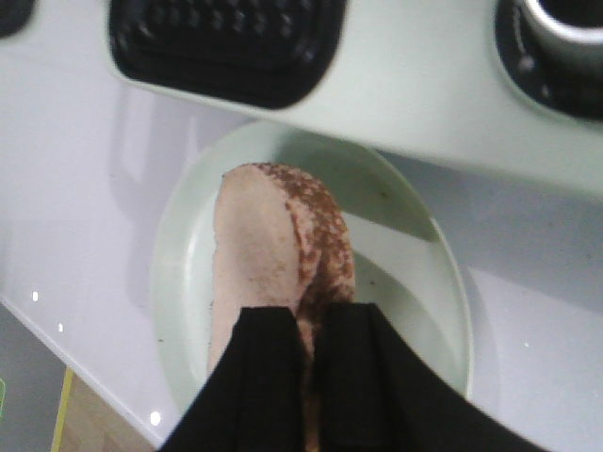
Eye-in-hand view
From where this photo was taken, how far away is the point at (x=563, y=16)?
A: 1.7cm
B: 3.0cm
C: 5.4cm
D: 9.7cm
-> D
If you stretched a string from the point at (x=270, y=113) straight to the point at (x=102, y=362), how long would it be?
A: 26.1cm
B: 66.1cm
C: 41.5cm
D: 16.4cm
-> A
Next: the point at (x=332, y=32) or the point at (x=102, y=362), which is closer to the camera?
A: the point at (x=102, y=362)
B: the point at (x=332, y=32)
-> B
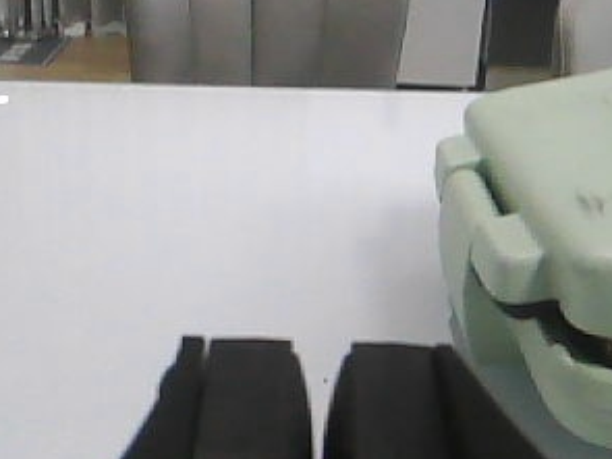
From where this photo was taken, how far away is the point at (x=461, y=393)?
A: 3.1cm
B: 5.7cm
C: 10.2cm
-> C
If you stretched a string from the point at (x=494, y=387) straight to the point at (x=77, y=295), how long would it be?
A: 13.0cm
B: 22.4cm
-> B
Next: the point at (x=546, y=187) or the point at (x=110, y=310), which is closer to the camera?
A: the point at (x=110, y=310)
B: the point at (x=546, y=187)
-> B
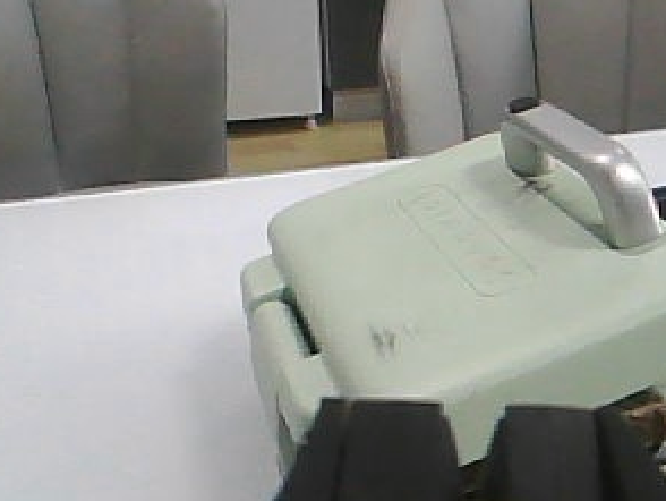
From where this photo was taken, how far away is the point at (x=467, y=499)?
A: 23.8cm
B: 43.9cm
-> B
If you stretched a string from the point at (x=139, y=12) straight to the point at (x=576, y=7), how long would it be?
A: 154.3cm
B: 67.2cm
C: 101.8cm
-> B
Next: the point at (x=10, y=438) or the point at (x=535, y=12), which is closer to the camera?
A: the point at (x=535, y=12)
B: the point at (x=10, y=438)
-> B
